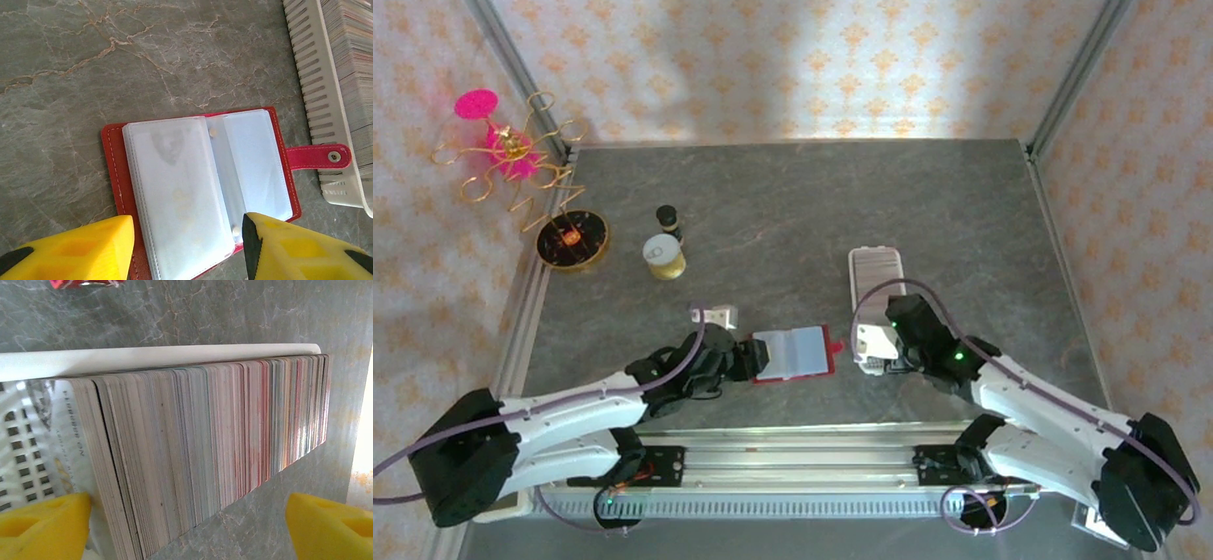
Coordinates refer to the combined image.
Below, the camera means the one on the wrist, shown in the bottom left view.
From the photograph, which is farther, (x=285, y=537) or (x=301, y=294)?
(x=285, y=537)

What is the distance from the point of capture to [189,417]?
0.345ft

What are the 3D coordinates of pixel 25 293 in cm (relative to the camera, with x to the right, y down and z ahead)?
(-7.5, -5.7, 10.4)

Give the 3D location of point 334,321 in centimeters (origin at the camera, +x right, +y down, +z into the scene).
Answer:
(20.7, -13.7, 31.9)

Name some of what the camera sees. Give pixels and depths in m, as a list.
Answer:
- white tray (146, 359): 0.102 m
- credit cards (204, 448): 0.115 m

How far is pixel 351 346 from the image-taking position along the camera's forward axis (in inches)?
14.98

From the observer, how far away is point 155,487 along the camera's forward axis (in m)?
0.100

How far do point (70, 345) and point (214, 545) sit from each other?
0.731 feet

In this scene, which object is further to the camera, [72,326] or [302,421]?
[302,421]

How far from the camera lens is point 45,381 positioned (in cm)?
8.2

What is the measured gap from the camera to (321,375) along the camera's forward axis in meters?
0.189

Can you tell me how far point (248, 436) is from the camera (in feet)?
0.452

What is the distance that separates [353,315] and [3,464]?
1.556 feet

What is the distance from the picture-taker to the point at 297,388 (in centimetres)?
16.7

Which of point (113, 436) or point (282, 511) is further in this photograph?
point (282, 511)

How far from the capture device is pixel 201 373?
105 mm

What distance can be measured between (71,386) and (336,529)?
9.0cm

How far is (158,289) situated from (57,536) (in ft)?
0.462
